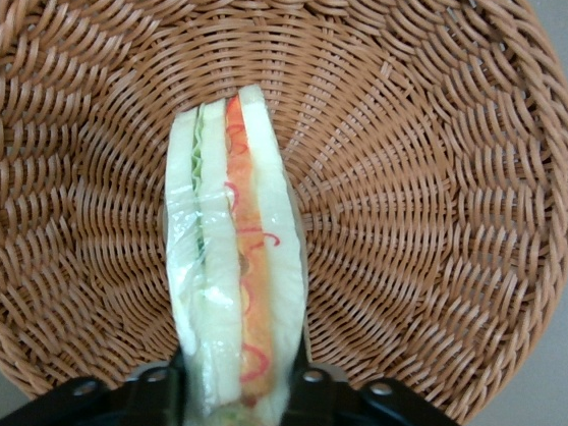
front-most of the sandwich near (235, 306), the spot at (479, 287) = sandwich near (235, 306)
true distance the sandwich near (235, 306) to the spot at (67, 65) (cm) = 14
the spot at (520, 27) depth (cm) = 16
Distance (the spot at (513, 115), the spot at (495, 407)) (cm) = 20
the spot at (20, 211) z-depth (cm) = 20
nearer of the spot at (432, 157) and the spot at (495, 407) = spot at (432, 157)
